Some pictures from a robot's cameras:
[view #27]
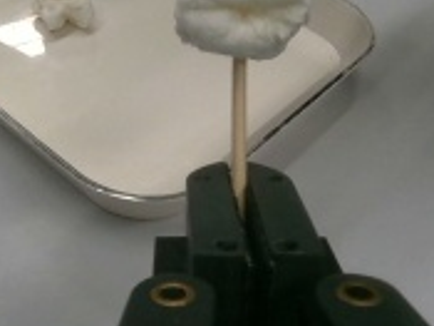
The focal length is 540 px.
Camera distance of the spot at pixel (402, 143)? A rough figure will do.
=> ~21 cm
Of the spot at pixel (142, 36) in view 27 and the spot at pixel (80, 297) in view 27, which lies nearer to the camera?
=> the spot at pixel (80, 297) in view 27
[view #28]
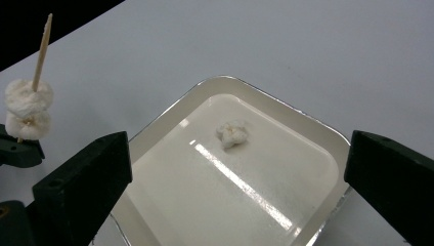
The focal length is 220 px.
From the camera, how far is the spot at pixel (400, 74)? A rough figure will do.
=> ~19 cm
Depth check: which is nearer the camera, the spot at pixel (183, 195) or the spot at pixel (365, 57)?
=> the spot at pixel (183, 195)
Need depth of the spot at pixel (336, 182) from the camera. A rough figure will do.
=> ~15 cm
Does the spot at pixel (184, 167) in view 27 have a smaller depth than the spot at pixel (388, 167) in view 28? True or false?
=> false
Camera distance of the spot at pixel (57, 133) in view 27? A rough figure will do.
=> ~18 cm
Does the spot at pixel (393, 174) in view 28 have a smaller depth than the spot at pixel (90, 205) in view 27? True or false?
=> true
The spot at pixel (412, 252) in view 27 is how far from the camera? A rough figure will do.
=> ~18 cm
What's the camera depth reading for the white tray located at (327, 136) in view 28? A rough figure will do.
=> ~16 cm
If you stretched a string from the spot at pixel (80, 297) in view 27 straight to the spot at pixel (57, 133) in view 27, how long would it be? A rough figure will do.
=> ~6 cm
